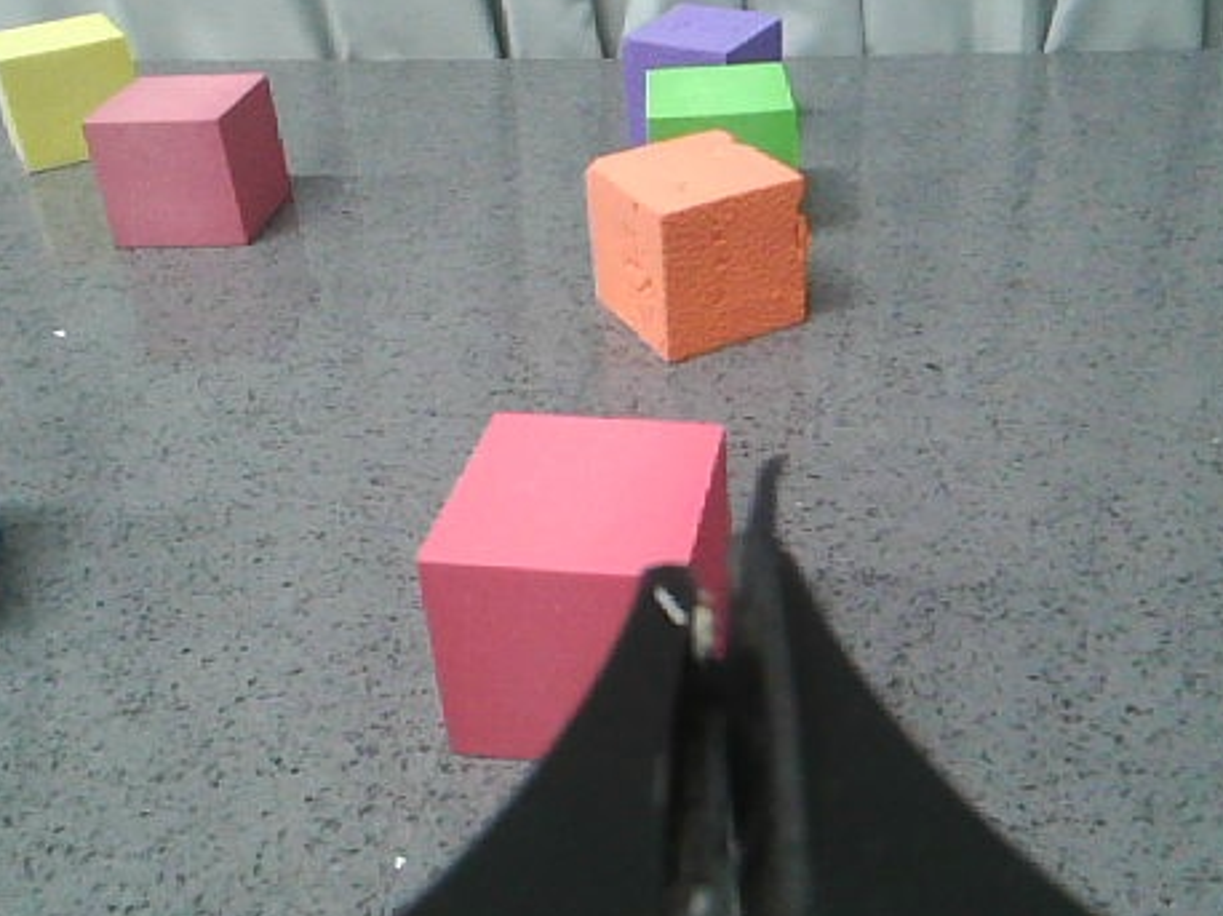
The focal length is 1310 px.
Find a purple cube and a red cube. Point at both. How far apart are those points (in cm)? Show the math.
Purple cube: pixel (690, 36), depth ≈ 63.5 cm
Red cube: pixel (185, 150), depth ≈ 56.7 cm
Offset across the image ≈ 22.5 cm
Depth offset = 63.5 − 56.7 = 6.8 cm
Straight-line distance = √(offset across the image² + depth offset²) = √(22.5² + 6.8²) = 23.5 cm
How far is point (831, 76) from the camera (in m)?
0.755
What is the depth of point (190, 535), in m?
0.405
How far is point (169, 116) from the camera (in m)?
0.564
